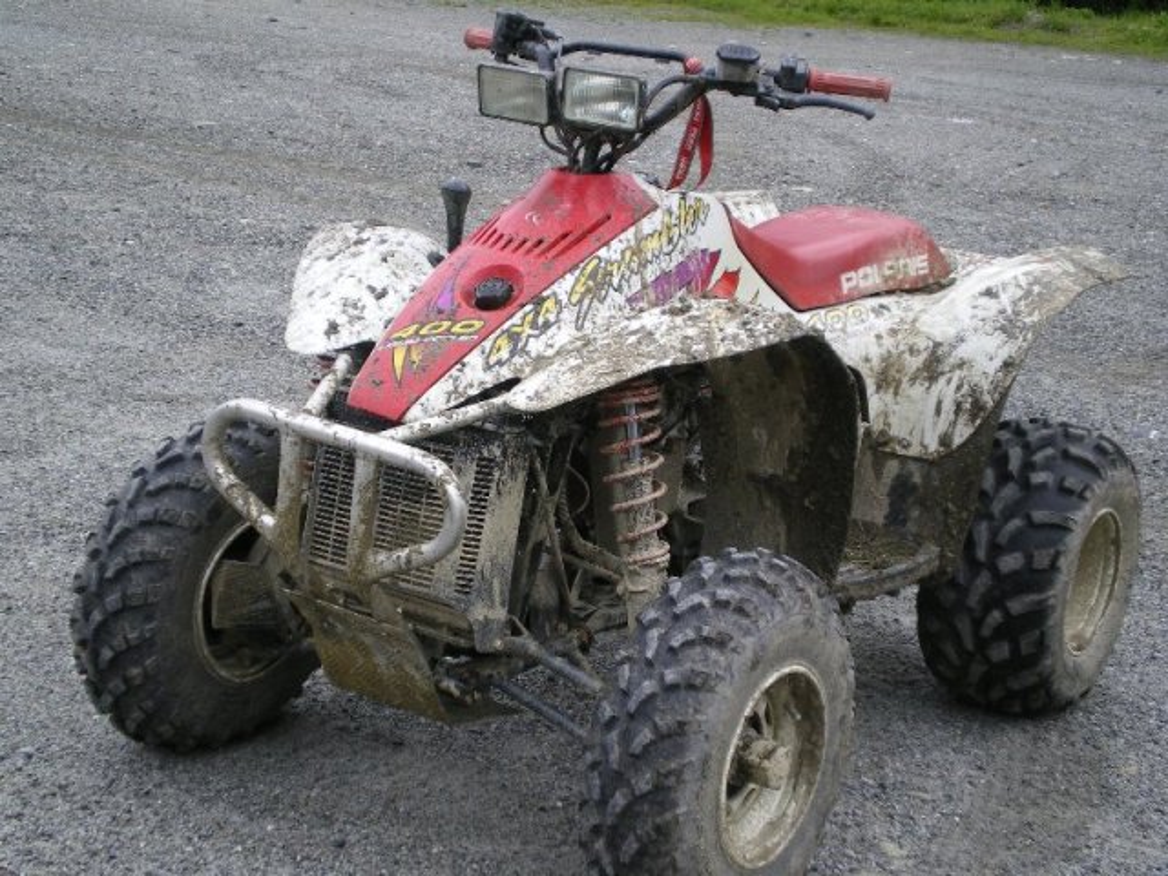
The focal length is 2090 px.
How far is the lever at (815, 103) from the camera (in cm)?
309.4
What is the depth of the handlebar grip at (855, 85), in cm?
313.0
